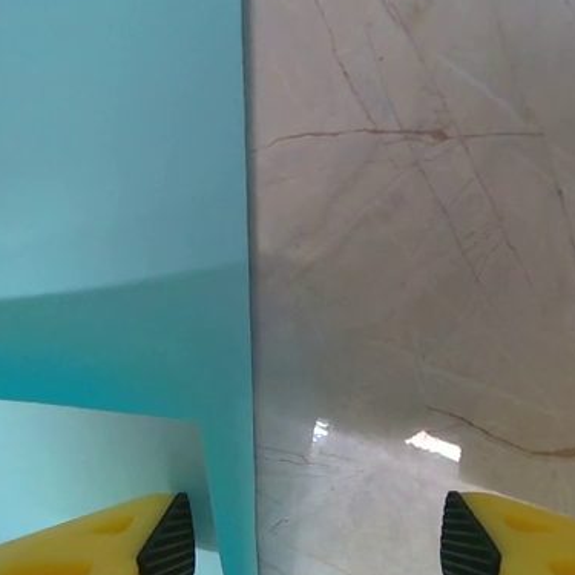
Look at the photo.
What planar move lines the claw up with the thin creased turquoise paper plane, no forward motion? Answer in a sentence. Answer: To line the gripper up with the thin creased turquoise paper plane, it should move 2.0 inches left and 2.0 inches up.
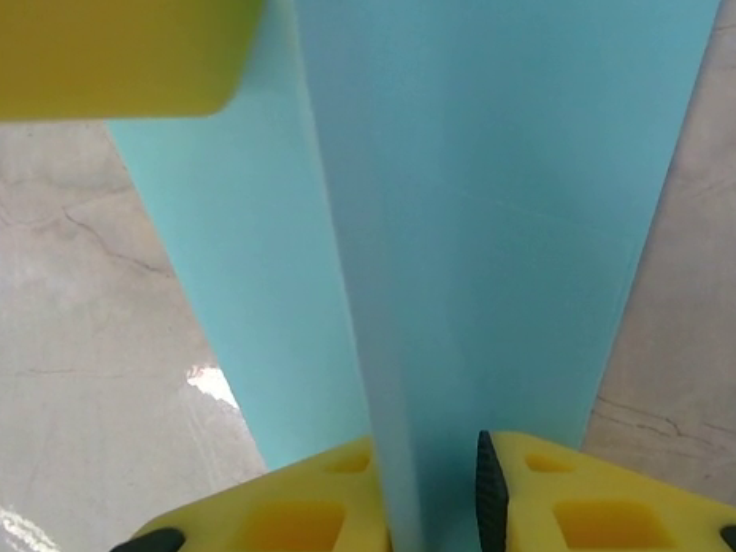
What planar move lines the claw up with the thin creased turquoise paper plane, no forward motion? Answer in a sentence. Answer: To line the gripper up with the thin creased turquoise paper plane, it should move 0.2 inches left and 1.3 inches up.
